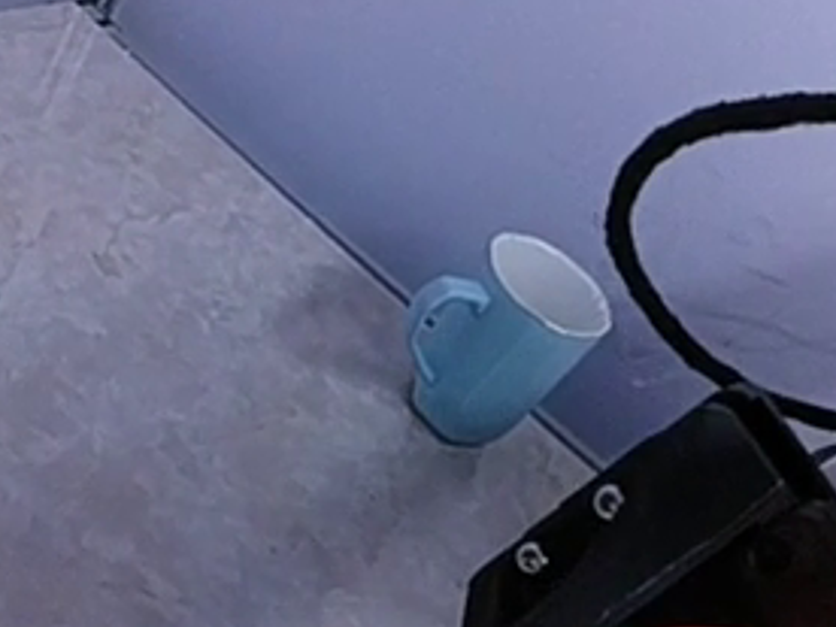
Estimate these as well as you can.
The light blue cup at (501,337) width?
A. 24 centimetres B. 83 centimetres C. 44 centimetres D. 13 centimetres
D
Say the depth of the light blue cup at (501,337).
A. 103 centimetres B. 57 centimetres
B
